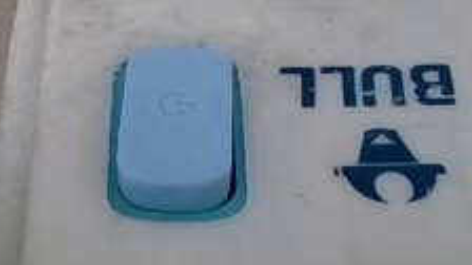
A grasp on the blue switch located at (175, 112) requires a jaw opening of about 0.4in.
